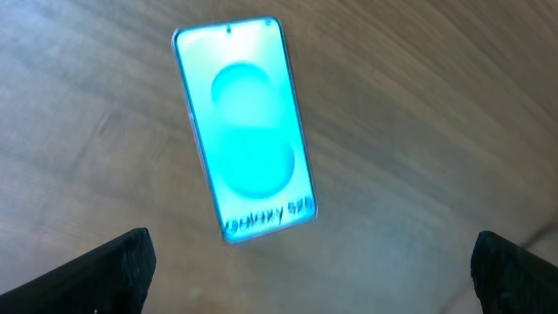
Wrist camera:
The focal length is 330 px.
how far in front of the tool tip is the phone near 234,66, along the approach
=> 0.142 m
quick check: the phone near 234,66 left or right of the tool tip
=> left
